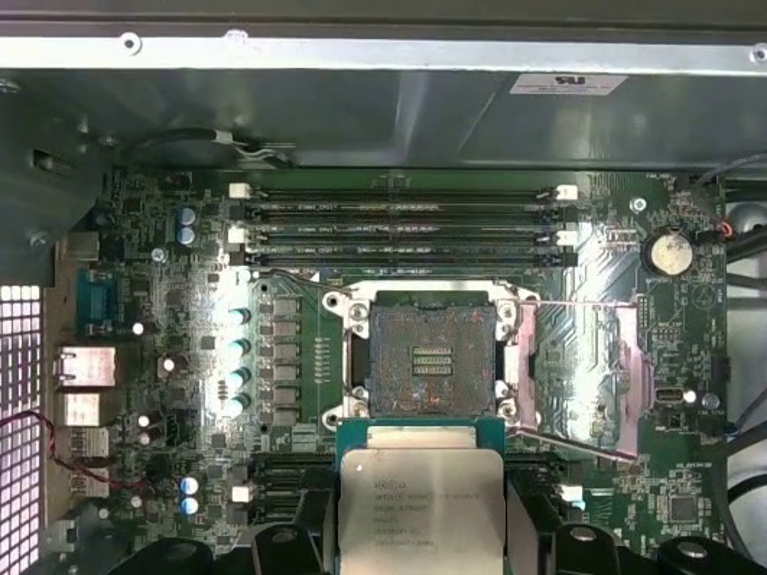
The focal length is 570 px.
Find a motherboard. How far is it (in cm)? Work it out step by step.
Position in the image: (265, 308)
Edge pixels: (61, 361), (727, 361)
Size in the image = 727 − 61 = 666 px
Actual size ≈ 30.3 cm
Depth = focal length × actual size ÷ size in the image = 570 × 30.3 ÷ 666 = 25.9 cm
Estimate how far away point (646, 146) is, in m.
0.24
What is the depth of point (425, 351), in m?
0.27
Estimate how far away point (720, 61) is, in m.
0.13
